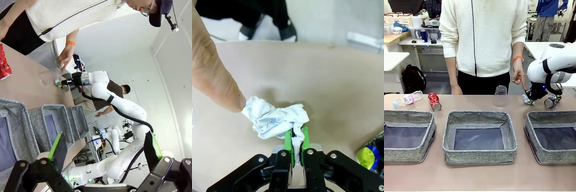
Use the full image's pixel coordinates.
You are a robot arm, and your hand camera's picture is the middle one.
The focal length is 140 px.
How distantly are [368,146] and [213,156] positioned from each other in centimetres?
20.4

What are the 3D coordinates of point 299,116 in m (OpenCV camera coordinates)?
(0.010, 0.019, 0.132)

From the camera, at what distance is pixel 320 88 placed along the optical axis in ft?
0.484

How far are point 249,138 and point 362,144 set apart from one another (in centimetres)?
13.8

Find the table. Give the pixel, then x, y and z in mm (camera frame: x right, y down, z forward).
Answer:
(342, 88), at (56, -8, 145)

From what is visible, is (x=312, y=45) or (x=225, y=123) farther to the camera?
(x=225, y=123)

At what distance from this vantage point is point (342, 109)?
0.491 ft

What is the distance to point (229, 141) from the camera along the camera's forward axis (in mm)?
171

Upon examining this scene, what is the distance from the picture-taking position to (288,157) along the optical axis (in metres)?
0.099

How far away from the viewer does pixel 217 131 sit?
0.557ft

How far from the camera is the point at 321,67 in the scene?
143 mm

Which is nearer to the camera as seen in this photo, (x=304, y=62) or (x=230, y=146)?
(x=304, y=62)

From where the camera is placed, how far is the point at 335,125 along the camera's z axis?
0.154m

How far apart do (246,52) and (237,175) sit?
4.63 inches

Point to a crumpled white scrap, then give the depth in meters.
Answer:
(275, 118), 0.134 meters

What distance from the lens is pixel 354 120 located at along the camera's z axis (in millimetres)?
151

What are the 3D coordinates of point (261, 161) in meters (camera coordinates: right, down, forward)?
(-0.019, 0.047, 0.096)

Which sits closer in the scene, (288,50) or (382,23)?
(288,50)
